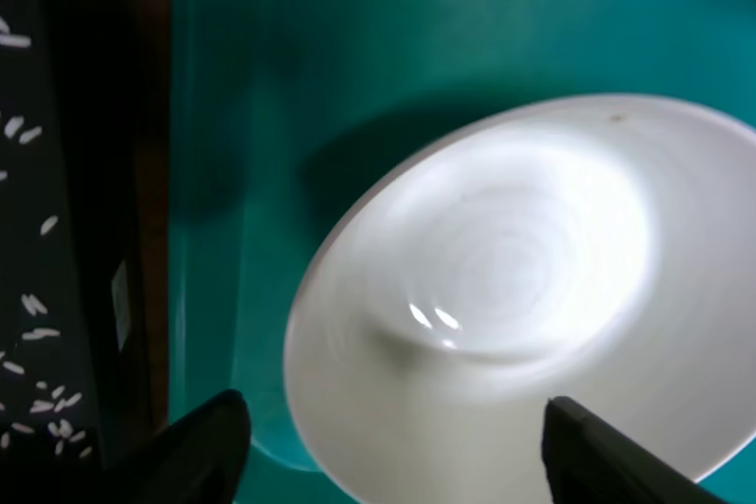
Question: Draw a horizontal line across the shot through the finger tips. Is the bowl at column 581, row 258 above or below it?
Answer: Above

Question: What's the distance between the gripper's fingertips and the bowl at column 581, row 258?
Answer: Roughly 3.1 in

